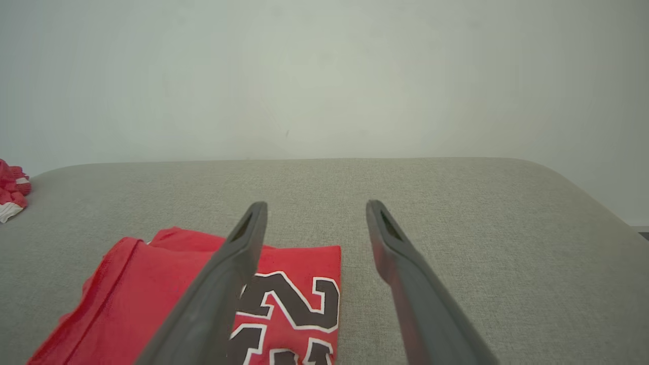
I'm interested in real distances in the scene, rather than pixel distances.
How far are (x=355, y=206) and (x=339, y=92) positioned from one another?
32.7cm

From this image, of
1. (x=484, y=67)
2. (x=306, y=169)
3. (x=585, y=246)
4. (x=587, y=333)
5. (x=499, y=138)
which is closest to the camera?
(x=587, y=333)

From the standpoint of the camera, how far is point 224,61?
1.721 feet

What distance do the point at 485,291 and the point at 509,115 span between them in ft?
1.564

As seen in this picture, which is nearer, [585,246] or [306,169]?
[585,246]

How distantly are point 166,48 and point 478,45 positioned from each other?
25.13 inches

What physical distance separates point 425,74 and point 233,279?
1.822ft

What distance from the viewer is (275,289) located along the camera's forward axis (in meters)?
0.194

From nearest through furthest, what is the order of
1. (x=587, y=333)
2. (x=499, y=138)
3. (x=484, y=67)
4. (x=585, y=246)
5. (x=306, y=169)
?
(x=587, y=333) → (x=585, y=246) → (x=306, y=169) → (x=484, y=67) → (x=499, y=138)

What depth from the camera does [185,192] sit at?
0.364 m

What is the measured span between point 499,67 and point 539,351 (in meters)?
0.514

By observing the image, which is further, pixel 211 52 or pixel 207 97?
pixel 207 97

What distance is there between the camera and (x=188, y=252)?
0.233 meters

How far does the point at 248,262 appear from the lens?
0.278 ft

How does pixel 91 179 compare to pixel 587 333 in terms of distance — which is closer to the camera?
pixel 587 333

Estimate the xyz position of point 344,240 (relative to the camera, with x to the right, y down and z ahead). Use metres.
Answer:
(0.021, 0.043, 0.264)

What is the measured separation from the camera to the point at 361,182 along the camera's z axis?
0.362 m

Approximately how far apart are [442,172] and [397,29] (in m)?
0.293

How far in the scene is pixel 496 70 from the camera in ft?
1.565

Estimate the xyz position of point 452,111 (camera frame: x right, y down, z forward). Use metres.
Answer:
(0.274, -0.190, 0.527)

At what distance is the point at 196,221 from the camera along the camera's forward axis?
304mm

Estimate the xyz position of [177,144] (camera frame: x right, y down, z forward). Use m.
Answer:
(-0.384, -0.144, 0.642)

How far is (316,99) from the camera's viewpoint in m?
0.546
